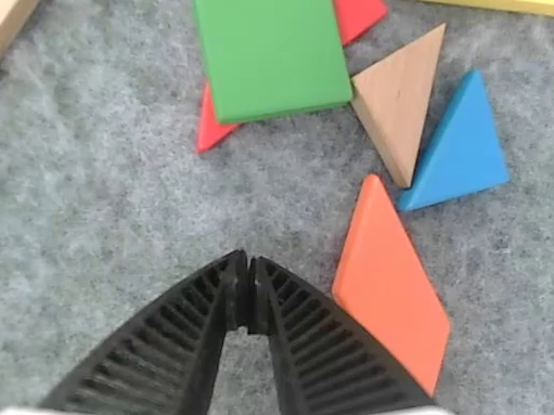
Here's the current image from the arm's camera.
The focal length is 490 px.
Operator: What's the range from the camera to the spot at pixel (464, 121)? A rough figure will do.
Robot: Around 14 cm.
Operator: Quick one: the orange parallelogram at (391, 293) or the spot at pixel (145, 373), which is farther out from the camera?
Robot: The orange parallelogram at (391, 293).
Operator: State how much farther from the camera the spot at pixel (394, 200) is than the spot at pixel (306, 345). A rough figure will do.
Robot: Around 4 cm.
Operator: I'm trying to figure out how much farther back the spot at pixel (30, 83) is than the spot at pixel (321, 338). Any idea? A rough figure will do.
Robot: Around 3 cm.
